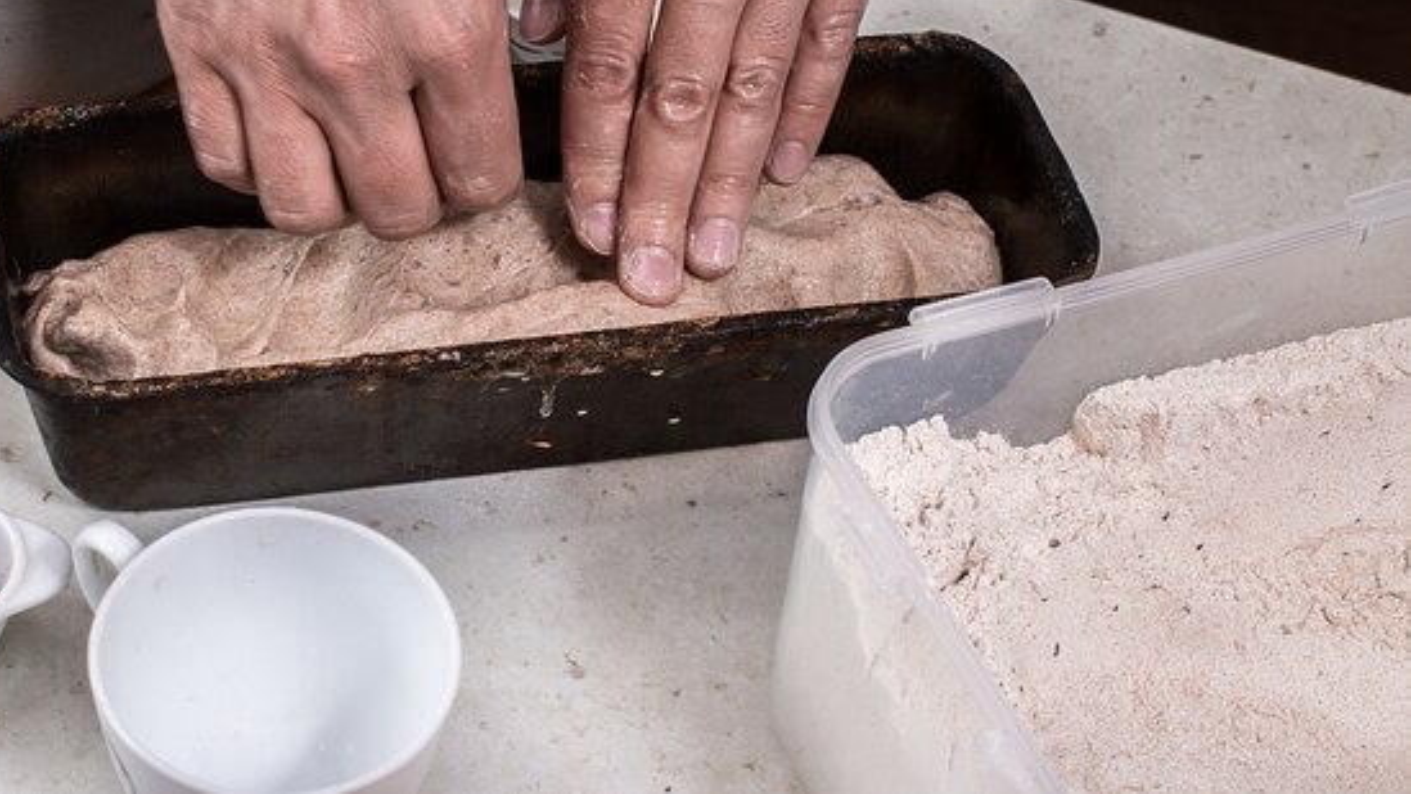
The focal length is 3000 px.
1. How far should the jaws open to grab the dark metal loaf pan (cm)?
roughly 10.4 cm
2. How big is the dark metal loaf pan along its longest side (cm)?
roughly 28.9 cm
3. Distance from the raw dough loaf at (474, 281) to the dark metal loaf pan at (494, 381) (cm)?
roughly 7.0 cm
4. camera to the dark metal loaf pan distance pls
Measure in cm.
roughly 76.5 cm
